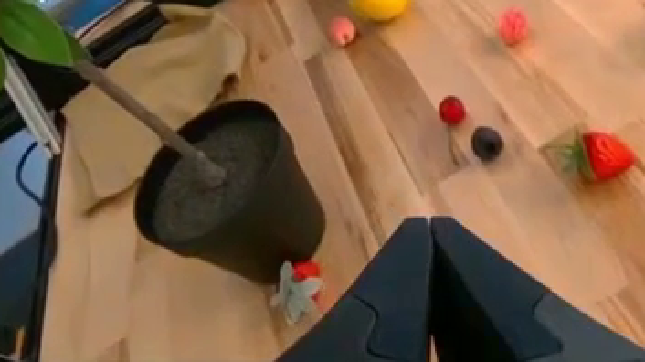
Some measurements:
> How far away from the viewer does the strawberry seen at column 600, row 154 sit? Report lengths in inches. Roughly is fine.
14
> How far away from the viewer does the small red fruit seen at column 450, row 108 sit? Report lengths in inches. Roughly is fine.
18
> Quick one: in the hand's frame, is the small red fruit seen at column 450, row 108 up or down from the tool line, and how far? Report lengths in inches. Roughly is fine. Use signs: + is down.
3
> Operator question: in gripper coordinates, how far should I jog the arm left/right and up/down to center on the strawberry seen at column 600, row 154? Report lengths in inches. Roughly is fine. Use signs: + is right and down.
5, 3
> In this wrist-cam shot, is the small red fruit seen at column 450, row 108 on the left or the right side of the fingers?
right
